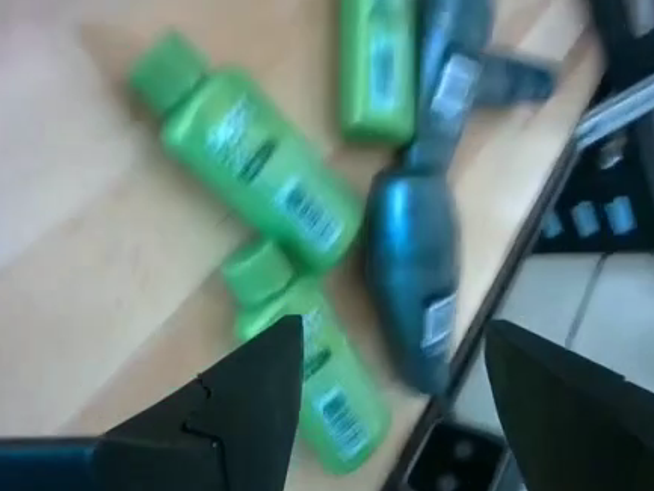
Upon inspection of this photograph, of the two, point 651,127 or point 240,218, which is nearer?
point 240,218

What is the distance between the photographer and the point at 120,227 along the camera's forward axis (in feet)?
0.542

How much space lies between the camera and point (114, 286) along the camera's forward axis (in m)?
0.163

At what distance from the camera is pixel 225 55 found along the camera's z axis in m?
0.196

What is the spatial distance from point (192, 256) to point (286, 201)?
4.0 cm

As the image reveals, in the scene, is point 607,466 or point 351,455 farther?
point 351,455

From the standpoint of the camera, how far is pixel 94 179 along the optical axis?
161 mm

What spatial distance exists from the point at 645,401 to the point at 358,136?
0.175 meters

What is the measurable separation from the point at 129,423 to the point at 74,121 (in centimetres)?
12.6

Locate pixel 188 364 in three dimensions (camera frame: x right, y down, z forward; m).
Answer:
(-0.050, 0.043, 0.178)

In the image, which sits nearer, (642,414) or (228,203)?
(642,414)

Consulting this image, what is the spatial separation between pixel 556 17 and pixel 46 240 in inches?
17.16

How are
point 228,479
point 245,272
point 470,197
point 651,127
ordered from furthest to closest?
point 651,127, point 470,197, point 245,272, point 228,479

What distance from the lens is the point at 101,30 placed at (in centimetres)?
16.5

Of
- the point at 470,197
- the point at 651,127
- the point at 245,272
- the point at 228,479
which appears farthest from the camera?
the point at 651,127

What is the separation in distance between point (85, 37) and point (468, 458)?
237mm

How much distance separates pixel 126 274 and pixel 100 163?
0.121 ft

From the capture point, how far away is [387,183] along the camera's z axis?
20.8cm

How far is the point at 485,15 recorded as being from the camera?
24.0 cm

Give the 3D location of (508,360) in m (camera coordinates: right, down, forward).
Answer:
(0.035, 0.022, 0.092)

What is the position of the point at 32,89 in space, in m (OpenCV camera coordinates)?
(-0.088, -0.047, 0.151)

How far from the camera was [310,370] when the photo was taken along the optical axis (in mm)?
181

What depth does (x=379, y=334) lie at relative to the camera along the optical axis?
0.241 meters
